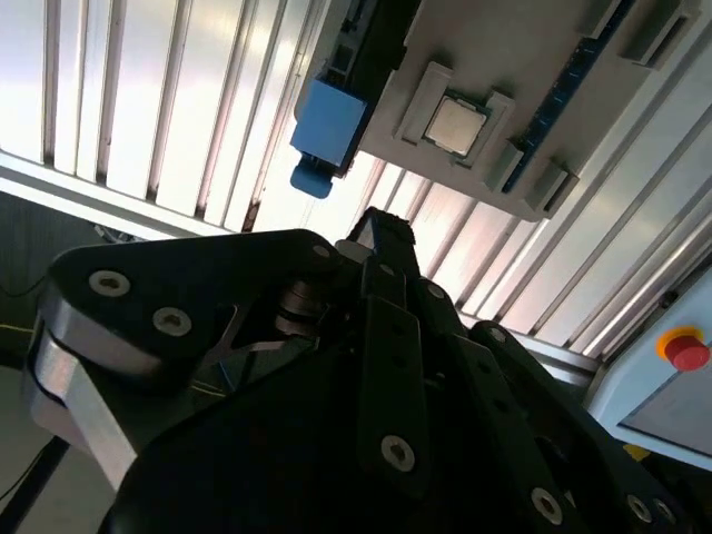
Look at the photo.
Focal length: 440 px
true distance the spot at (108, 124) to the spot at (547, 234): 0.356 meters
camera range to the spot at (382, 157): 0.323 meters
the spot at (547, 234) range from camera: 0.363 meters
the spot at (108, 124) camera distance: 0.330 meters
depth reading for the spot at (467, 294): 0.398 meters
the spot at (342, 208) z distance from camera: 0.357 meters
